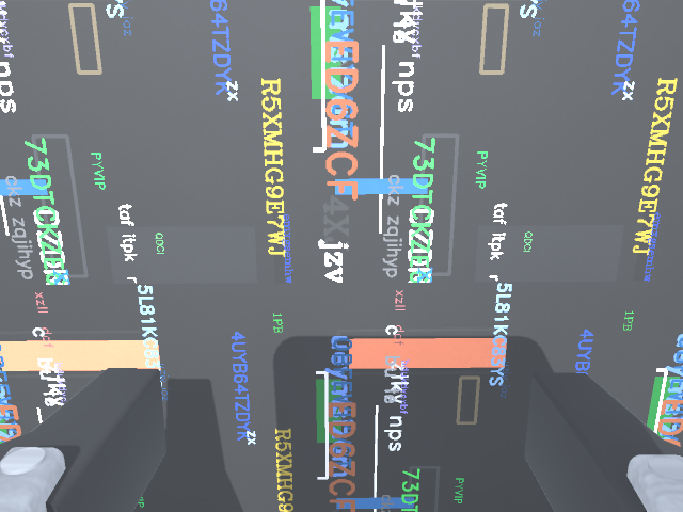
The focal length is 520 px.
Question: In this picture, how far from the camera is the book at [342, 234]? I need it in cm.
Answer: about 11.2 centimetres

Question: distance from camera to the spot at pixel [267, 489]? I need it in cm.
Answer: about 13.0 centimetres

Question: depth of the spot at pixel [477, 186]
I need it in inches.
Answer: about 4.3 inches

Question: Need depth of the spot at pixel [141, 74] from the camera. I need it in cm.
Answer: about 10.3 centimetres

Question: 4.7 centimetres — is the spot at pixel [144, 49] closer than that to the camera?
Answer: no

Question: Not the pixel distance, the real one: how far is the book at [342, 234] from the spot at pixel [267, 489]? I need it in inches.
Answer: about 2.7 inches

